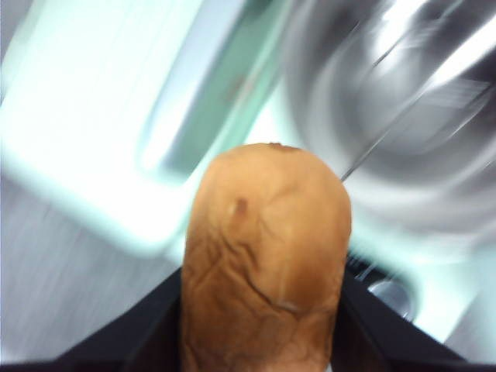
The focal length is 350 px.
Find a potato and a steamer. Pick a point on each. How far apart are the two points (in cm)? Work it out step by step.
Potato: pixel (266, 263), depth ≈ 8.3 cm
Steamer: pixel (403, 116), depth ≈ 22.5 cm
Difference in the image plane ≈ 11.2 cm
Depth difference = 22.5 − 8.3 = 14.2 cm
Total distance = √(difference in the image plane² + depth difference²) = √(11.2² + 14.2²) = 18.1 cm
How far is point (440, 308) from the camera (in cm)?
22.6
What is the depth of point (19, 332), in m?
0.351
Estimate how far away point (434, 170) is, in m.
0.223
